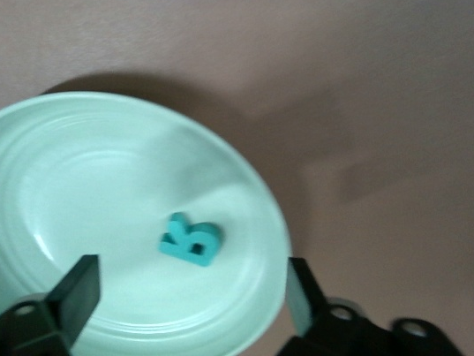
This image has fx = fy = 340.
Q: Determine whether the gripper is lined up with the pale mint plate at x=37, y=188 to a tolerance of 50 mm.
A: No
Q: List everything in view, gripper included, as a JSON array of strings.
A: ["pale mint plate", "teal letter R", "black gripper fingers", "brownish-grey surface"]
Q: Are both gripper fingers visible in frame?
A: Yes, both are.
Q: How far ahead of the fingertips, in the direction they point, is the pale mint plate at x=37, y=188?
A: 42 mm
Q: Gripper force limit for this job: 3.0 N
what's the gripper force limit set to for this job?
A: 3.0 N
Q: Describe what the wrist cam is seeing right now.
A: A pale mint plate sits on a plain brownish-grey surface with a small teal letter R lying on it. Two black gripper fingers reach in from the bottom of the frame. The image is a bit blurry, and soft shadows fall on the surface.
